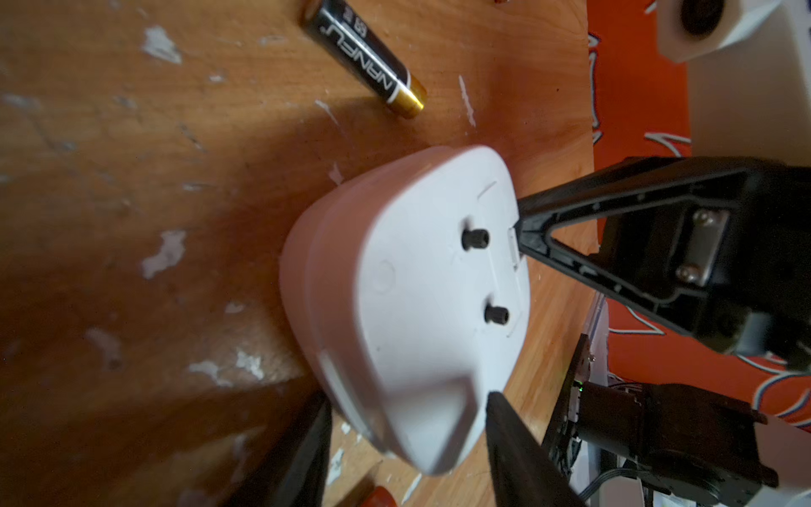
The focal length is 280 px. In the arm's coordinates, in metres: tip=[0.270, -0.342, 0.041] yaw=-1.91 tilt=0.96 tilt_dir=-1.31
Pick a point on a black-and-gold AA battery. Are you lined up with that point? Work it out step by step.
Black-and-gold AA battery: pixel (336, 27)
Spot straight below the gripper: (410, 406)
Gap right in the image ≈ -0.023 m
Gap up in the image ≈ 0.112 m
Image right, in the arm's axes = (cos(yaw), sin(yaw)) = (cos(-1.91), sin(-1.91)) = (-0.333, -0.943)
Image up, in the arm's axes = (-sin(yaw), cos(yaw)) = (0.943, -0.333)
Move = gap right × image right + gap up × image up = -0.023 × (-0.333, -0.943) + 0.112 × (0.943, -0.333) = (0.113, -0.016) m
Target = tip + move = (0.270, -0.342) + (0.113, -0.016) = (0.383, -0.358) m
Length of the move = √(0.113² + (-0.016)²) = 0.114 m
Lined up (within 0.02 m)? 0.114 ≥ 0.02, so no
